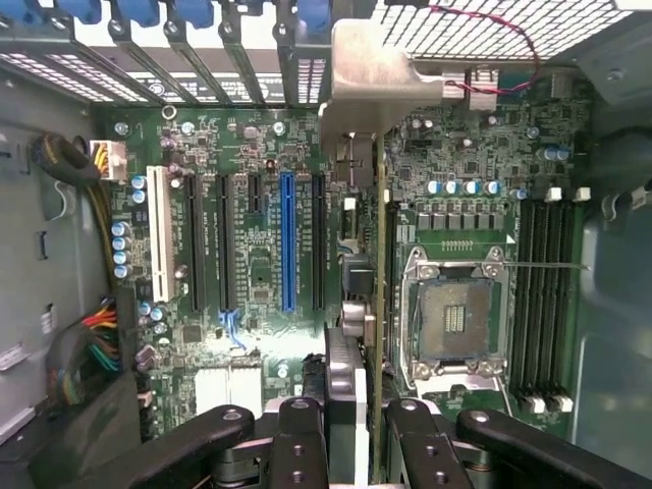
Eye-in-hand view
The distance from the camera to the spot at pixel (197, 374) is 27.1 centimetres.
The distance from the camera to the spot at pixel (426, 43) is 20.3 centimetres.
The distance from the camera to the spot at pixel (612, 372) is 25.7 centimetres.
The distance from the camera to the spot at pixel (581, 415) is 28.6 centimetres.
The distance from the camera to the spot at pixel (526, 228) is 27.3 centimetres.
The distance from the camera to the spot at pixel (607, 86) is 21.4 centimetres.
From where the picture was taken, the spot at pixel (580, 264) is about 28.3 centimetres away.
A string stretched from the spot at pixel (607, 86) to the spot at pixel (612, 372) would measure 17.7 centimetres.
